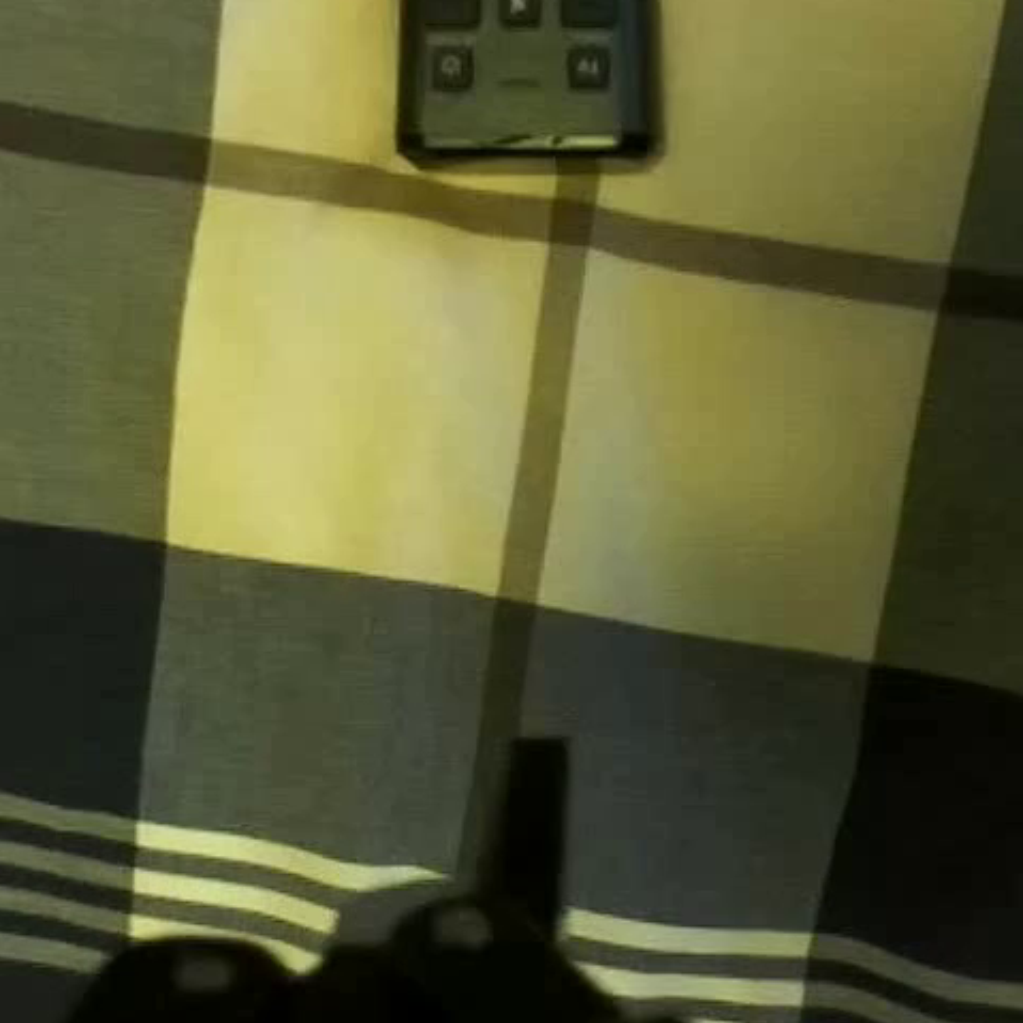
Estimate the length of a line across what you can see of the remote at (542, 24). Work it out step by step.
True span ≈ 5.0 cm
Endpoints: (400, 24), (656, 24)
Span in the image = 656 - 400 = 256 px
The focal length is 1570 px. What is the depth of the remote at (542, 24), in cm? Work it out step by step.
Distance from the camera = focal length × true span / span in the image = 1570 × 5.0 / 256 = 30.7 cm
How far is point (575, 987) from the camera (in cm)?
11.1
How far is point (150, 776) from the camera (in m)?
0.348
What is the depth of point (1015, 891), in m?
0.336
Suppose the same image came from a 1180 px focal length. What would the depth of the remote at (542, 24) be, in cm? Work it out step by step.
Distance from the camera = focal length × true span / span in the image = 1180 × 5.0 / 256 = 23.0 cm
